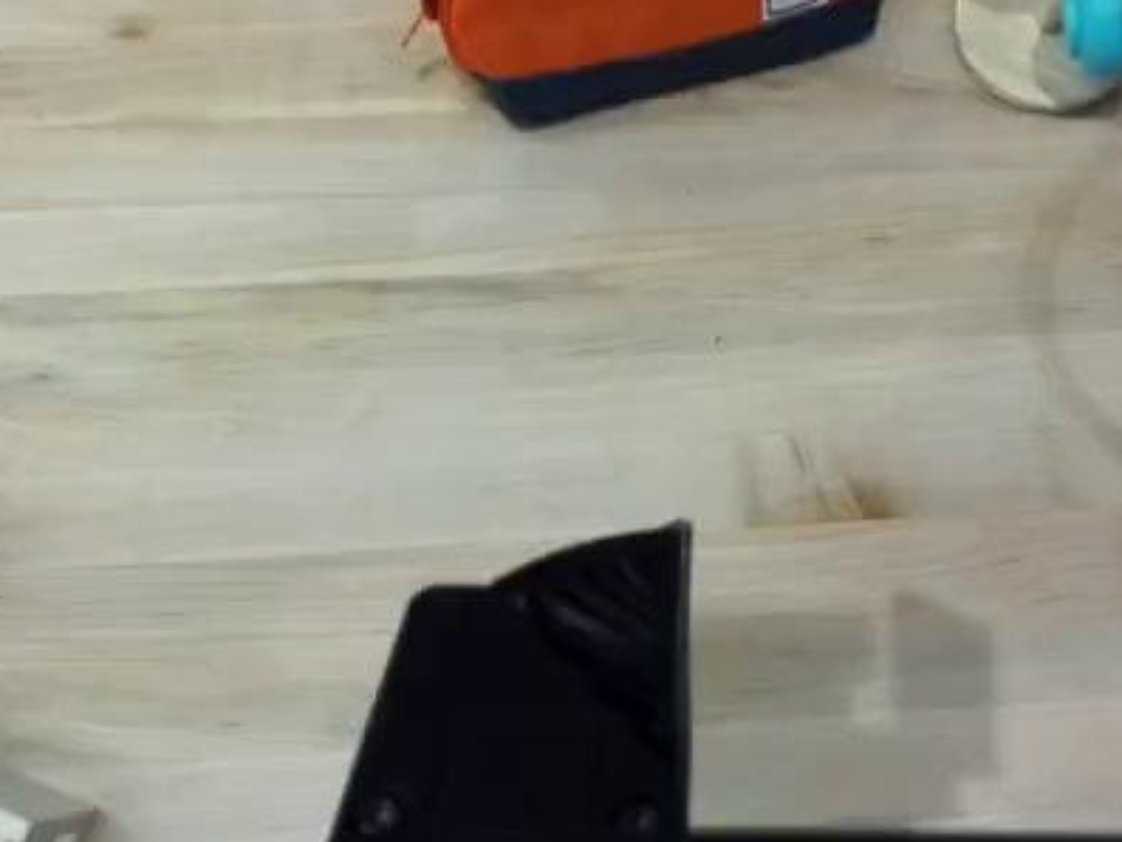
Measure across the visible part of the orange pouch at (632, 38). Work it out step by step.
Physical span ~ 22.0 cm
Opposite edges: (445, 38), (863, 38)
Span in pixels = 863 - 445 = 418 px
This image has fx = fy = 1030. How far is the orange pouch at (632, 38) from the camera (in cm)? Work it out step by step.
Depth = focal length * physical span / span in pixels = 1030 * 22.0 / 418 = 54.2 cm
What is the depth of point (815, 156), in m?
0.547
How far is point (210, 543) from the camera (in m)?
0.492
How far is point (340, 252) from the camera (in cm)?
52.7
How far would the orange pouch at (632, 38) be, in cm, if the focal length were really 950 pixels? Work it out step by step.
Depth = focal length * physical span / span in pixels = 950 * 22.0 / 418 = 50.0 cm
